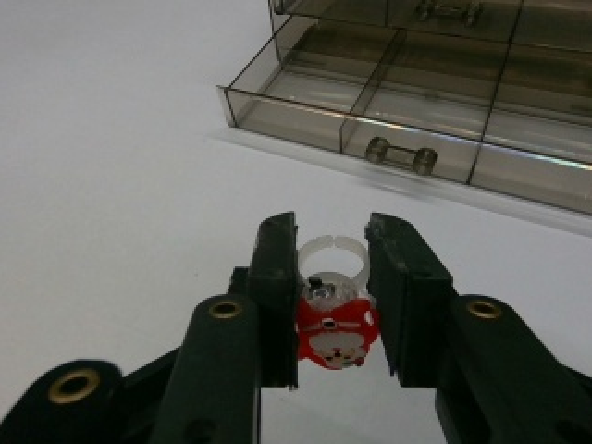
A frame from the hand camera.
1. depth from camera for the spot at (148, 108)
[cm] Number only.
28.4
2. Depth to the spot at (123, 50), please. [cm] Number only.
34.2
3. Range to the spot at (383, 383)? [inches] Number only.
6.0
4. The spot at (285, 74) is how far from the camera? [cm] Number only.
29.1
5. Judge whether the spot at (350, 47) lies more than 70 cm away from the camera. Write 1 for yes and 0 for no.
0
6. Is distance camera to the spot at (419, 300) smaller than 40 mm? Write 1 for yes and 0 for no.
0
